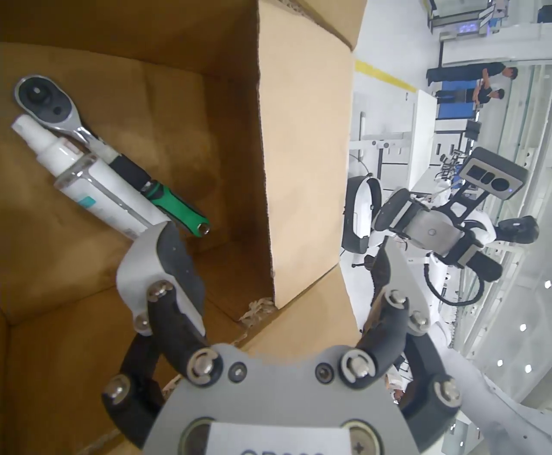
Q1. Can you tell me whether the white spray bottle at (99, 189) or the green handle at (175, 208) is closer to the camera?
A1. white spray bottle

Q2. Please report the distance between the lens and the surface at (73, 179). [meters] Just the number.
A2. 0.145

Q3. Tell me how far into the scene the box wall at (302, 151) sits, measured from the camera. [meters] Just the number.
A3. 0.158

